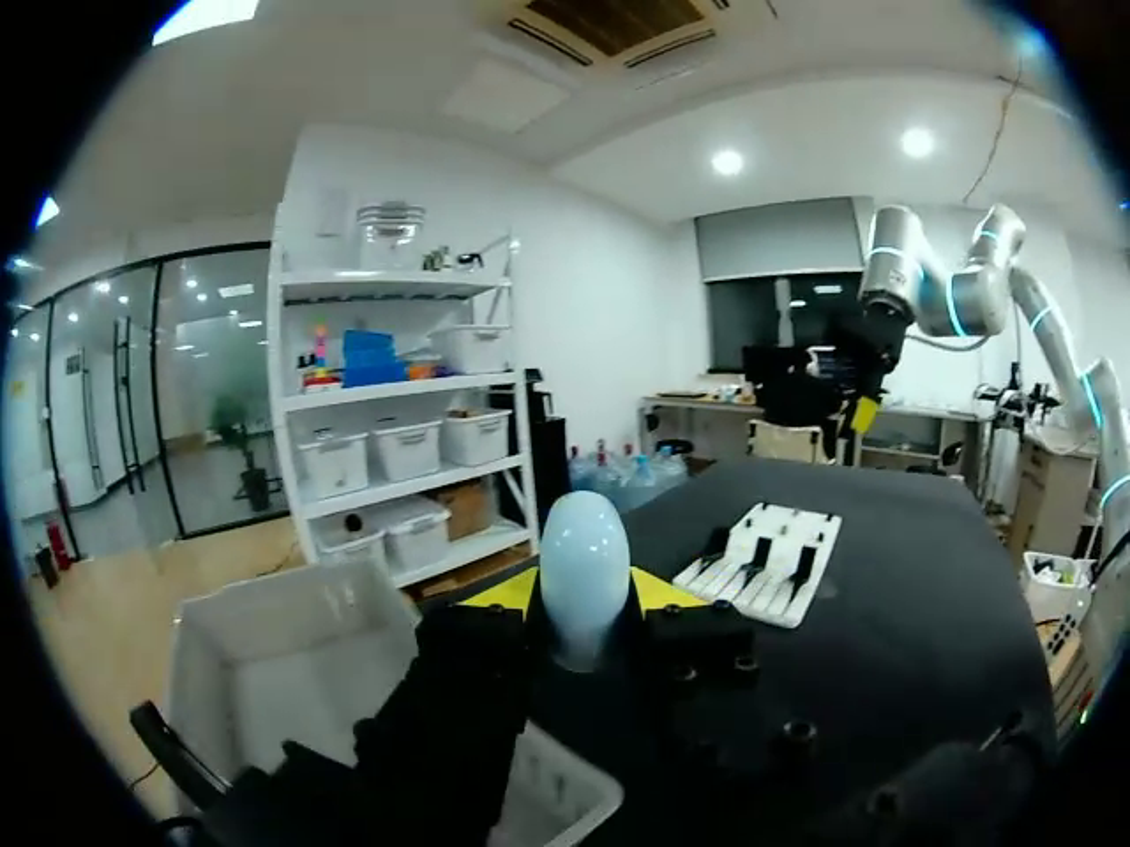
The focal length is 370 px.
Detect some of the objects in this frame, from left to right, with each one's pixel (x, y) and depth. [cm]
1. white metal shelf: [309, 284]; 114.4 cm
2. white storage bin: [334, 464]; 120.6 cm
3. white storage bin: [336, 544]; 118.8 cm
4. white metal shelf: [382, 491]; 132.1 cm
5. white storage bin: [412, 450]; 144.3 cm
6. white storage bin: [415, 528]; 145.6 cm
7. white metal shelf: [451, 383]; 152.6 cm
8. white storage bin: [467, 348]; 158.6 cm
9. cardboard box: [468, 503]; 181.0 cm
10. white storage bin: [479, 438]; 161.7 cm
11. white metal shelf: [502, 535]; 185.4 cm
12. plastic water bottle: [581, 470]; 223.2 cm
13. plastic water bottle: [606, 480]; 207.6 cm
14. plastic water bottle: [641, 486]; 195.4 cm

